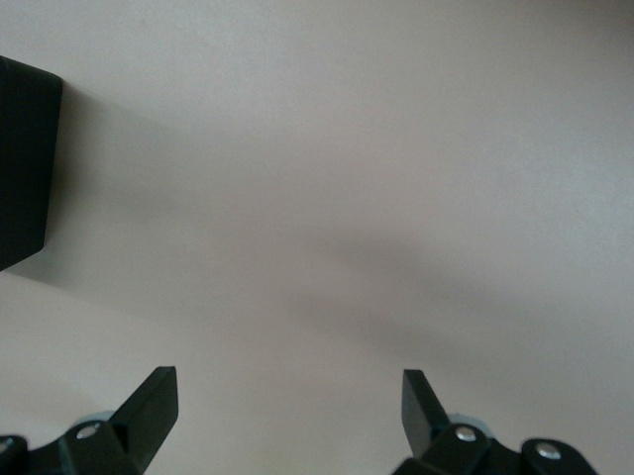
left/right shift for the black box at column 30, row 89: 28.5 centimetres to the left.
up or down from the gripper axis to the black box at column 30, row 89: Up.
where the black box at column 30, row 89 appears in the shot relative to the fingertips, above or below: Above.
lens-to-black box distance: 39.1 centimetres.
